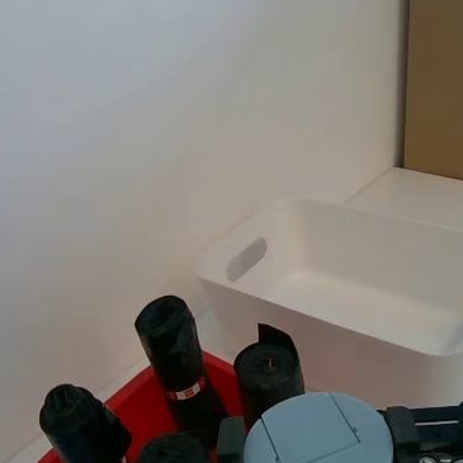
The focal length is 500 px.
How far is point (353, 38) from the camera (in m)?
0.75
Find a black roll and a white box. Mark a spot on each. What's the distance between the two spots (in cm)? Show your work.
Black roll: at (267, 367), depth: about 33.9 cm
White box: at (383, 299), depth: about 63.8 cm
Offset across the image: about 13.4 cm
Depth offset = 63.8 - 33.9 = 29.9 cm
Total distance = sqrt(offset across the image^2 + depth offset^2) = sqrt(13.4^2 + 29.9^2) = 32.8 cm
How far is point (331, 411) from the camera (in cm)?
17.7
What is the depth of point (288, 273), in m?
0.69
